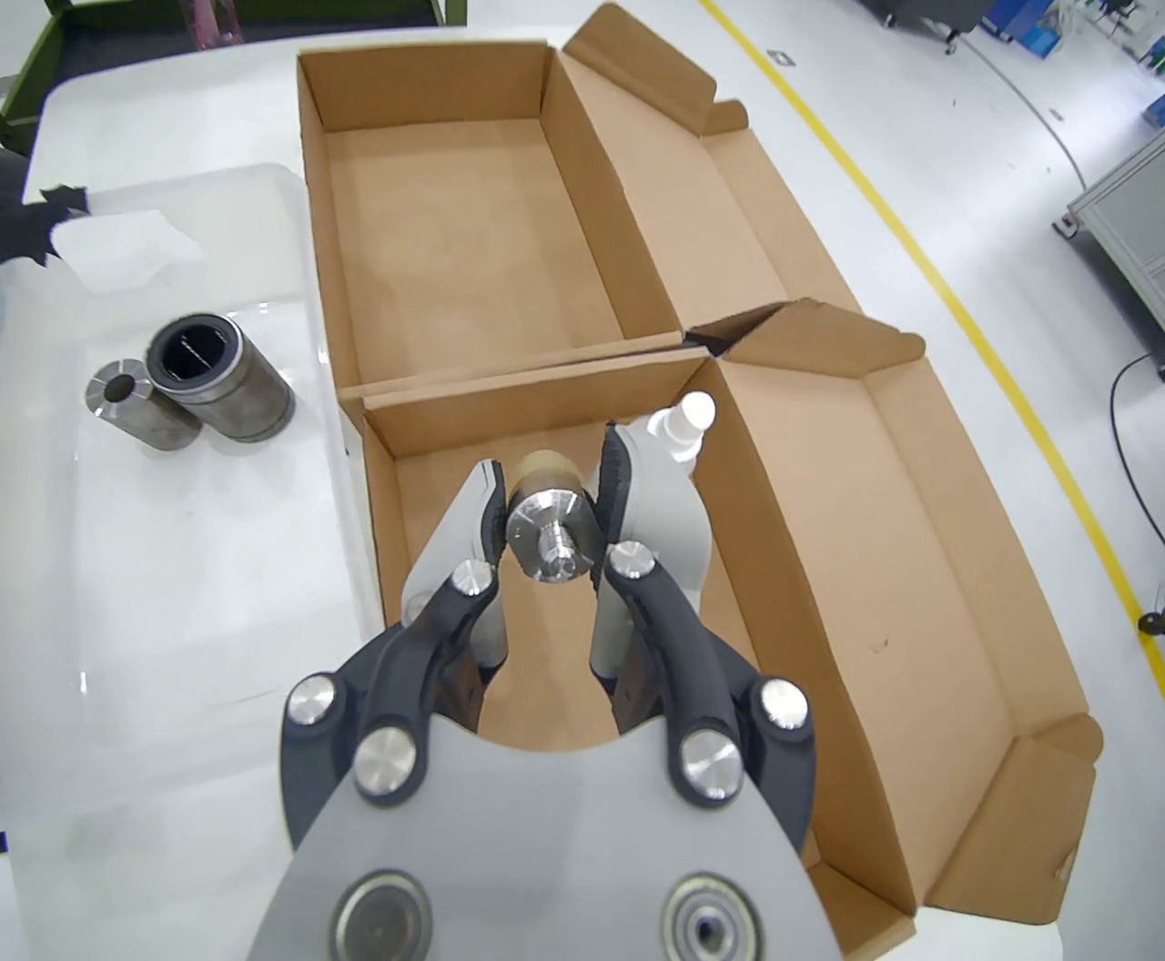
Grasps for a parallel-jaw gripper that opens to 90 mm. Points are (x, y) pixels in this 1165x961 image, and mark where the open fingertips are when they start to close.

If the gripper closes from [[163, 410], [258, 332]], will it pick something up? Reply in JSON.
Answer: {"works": true}

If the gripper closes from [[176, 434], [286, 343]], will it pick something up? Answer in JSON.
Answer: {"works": true}

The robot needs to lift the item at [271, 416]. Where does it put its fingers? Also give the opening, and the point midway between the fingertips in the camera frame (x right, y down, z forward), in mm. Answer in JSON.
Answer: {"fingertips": [[171, 421], [274, 340]], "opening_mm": 73, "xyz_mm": [-203, -50, 250]}

